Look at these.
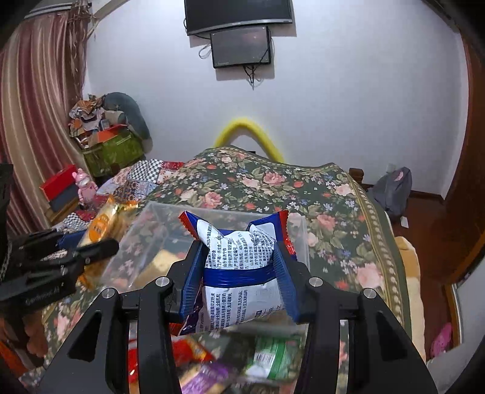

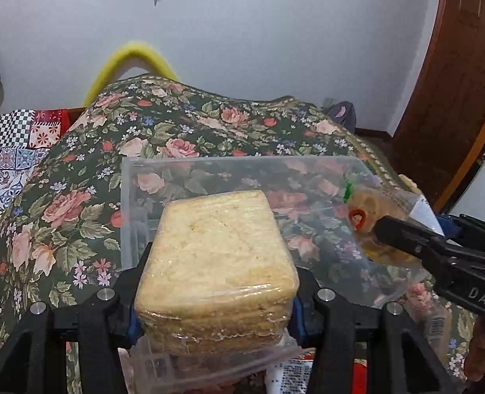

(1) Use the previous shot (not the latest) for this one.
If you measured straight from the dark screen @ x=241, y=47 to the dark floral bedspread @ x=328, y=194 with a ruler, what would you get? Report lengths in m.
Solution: 1.098
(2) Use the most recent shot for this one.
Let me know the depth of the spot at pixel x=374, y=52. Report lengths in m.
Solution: 1.343
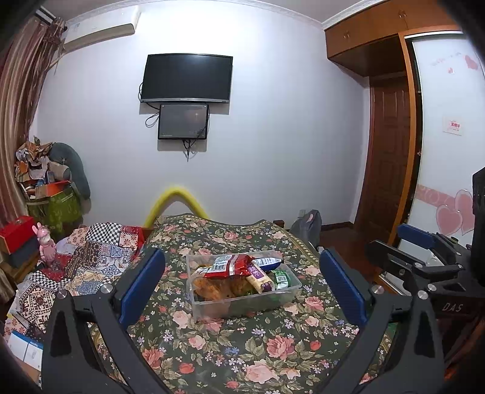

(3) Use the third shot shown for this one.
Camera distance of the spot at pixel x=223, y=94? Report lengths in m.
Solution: 1.337
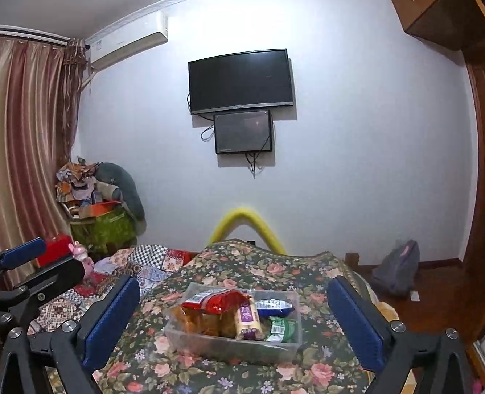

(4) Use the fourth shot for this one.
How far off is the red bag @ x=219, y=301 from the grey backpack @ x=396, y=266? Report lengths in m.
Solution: 1.406
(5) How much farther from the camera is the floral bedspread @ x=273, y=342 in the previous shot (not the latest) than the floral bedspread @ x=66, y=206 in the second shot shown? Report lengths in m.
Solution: 0.076
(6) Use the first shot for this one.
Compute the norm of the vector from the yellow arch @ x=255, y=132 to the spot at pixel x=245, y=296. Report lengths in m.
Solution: 1.357
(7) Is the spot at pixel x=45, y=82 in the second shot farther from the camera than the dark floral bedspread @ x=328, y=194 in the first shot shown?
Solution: yes
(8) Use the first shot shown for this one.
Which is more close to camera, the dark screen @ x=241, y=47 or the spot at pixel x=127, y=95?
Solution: dark screen @ x=241, y=47
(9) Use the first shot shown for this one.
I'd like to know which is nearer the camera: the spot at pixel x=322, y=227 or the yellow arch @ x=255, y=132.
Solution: spot at pixel x=322, y=227
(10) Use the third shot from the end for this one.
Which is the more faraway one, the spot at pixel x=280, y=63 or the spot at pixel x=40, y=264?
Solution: spot at pixel x=280, y=63
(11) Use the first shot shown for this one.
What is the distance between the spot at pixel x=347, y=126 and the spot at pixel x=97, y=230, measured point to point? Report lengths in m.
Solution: 1.471
